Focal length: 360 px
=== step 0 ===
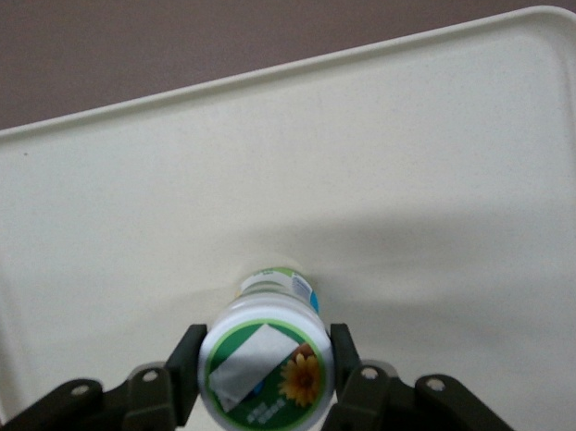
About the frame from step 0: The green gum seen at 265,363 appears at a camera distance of 12.8 cm.
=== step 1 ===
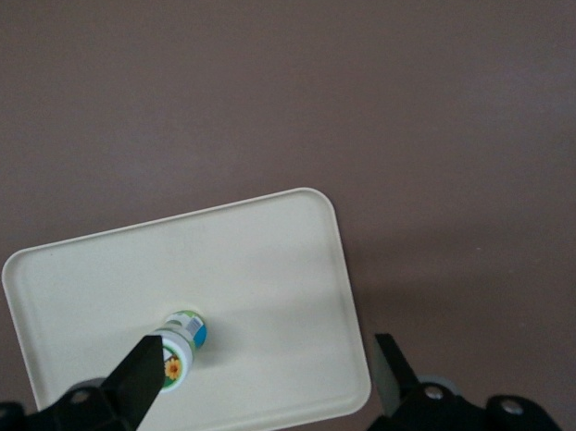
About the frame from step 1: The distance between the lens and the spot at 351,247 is 40.4 cm.
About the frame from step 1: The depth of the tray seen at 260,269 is 40.6 cm.
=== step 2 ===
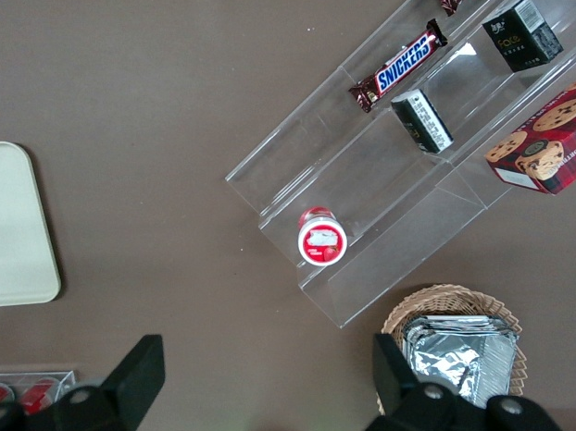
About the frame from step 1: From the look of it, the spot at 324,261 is 40.3 cm from the camera.
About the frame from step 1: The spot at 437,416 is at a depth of 8.5 cm.
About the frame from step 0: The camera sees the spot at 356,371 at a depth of 10.5 cm.
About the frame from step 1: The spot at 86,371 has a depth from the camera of 41.7 cm.
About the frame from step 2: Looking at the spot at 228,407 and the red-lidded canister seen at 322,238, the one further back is the spot at 228,407.
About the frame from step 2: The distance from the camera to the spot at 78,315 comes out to 61.0 cm.
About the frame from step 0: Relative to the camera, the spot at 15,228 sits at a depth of 22.3 cm.
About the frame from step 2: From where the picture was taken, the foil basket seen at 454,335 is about 52.7 cm away.
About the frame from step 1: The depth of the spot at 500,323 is 40.7 cm.
